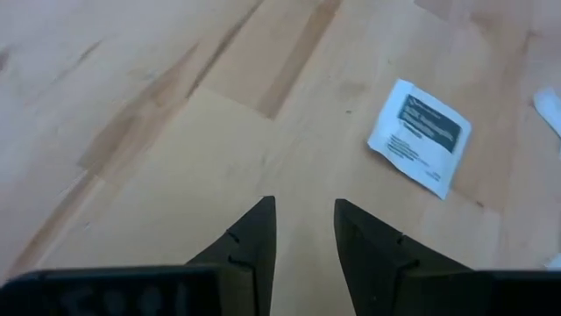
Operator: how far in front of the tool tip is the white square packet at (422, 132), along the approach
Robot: About 59 millimetres
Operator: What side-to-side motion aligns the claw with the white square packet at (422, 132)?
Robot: 68 millimetres to the right
